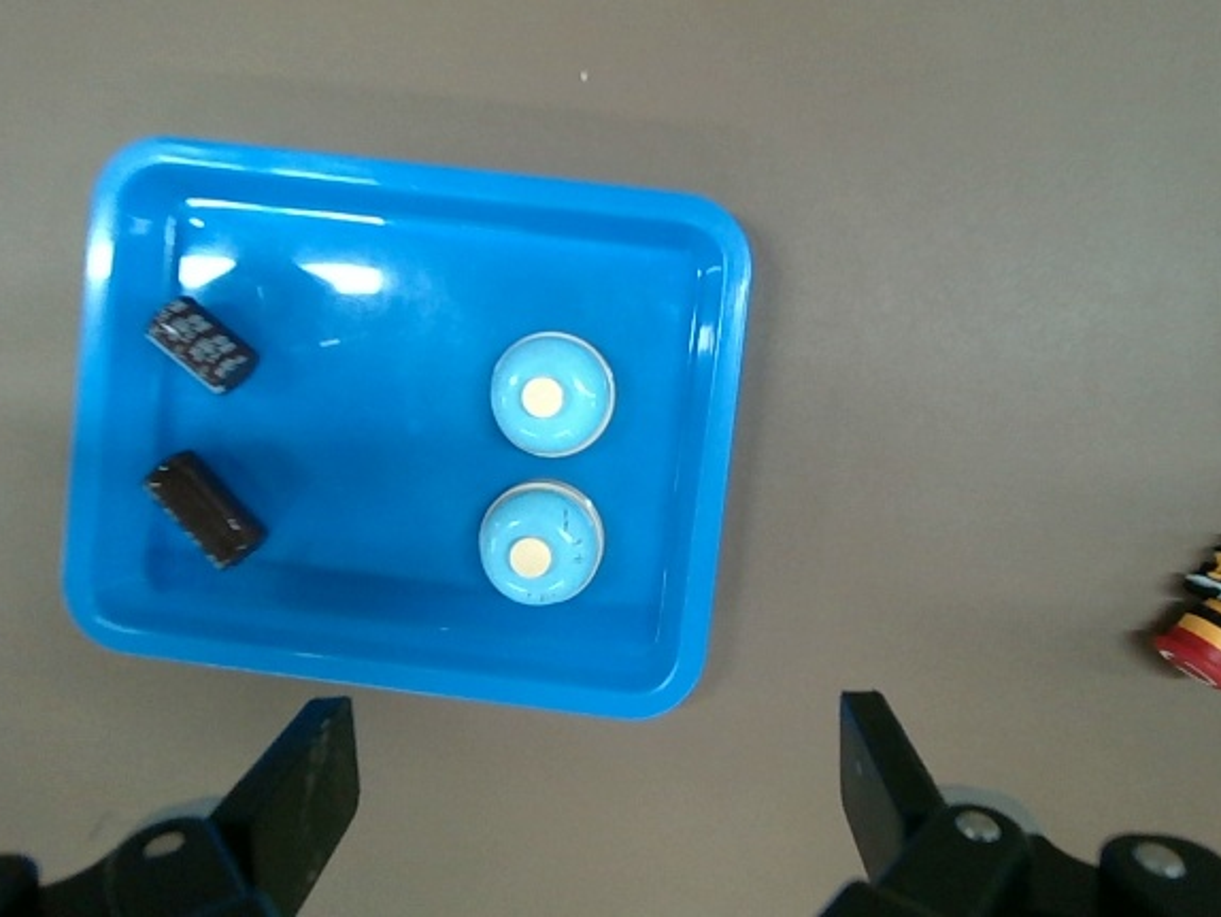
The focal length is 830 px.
Which one is physically more compact, the capacitors or the tray seen at (392, 173)? capacitors
To reach the bells in this image, which way should the tray seen at (392, 173) go vertically? down
Keeping the tray seen at (392, 173) where it is, which way must the capacitors be moved to reach it, right or left? right
Compared with the capacitors, is the bells further right or left in the photo? right
